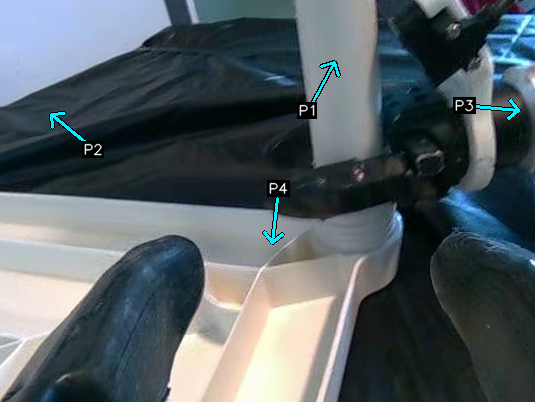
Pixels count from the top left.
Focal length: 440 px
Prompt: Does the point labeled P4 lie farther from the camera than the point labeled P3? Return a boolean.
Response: True

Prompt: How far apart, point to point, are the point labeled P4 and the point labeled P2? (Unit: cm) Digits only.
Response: 38.1

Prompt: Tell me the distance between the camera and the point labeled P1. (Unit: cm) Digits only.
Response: 20.3

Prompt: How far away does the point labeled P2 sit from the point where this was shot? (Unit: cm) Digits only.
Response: 52.3

